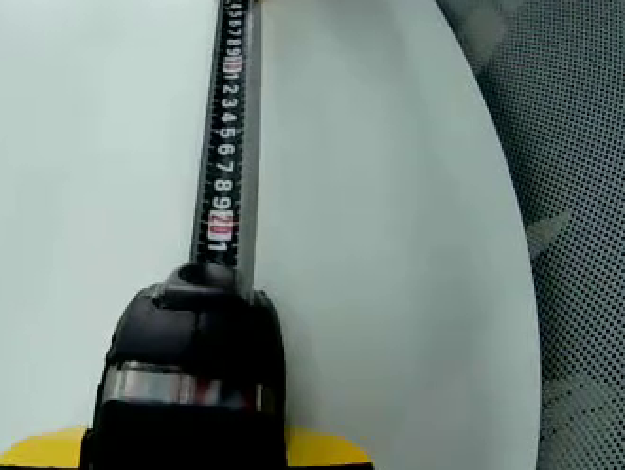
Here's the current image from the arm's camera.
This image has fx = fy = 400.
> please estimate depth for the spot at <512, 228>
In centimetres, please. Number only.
21.7
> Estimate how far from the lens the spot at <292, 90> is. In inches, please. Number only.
9.0
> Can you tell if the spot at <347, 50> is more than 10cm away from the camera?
Yes
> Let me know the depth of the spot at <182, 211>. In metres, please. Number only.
0.185
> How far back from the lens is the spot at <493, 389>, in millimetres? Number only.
178
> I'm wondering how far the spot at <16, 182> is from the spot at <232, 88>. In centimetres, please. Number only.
13.6
